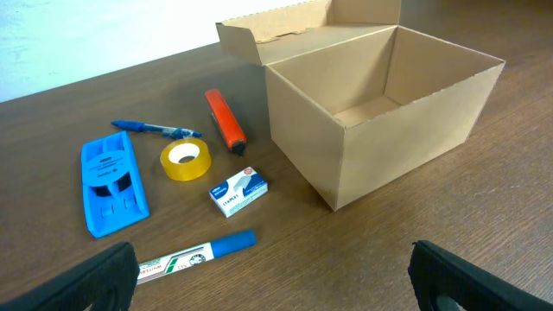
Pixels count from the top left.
Operator: Should a rope on the blue stapler at pixel (x=110, y=180) be pulled rightwards to centre it in the frame?
Robot: yes
Operator: Would the yellow tape roll at pixel (x=185, y=161) survive a crop that discards the left half of the image?
Robot: no
Operator: Reading the image from its right edge, does the red tube at pixel (x=225, y=120) come later than the blue stapler at pixel (x=110, y=180)?
Robot: no
Operator: Starting at the middle of the photo, does the path to the yellow tape roll at pixel (x=185, y=161) head away from or towards the right border?
Robot: away from
Operator: Is the gripper's horizontal pixel coordinate smaller or larger than the blue-capped marker at pixel (x=194, y=256)'s, when x is measured from the right edge of the camera image?
Robot: smaller
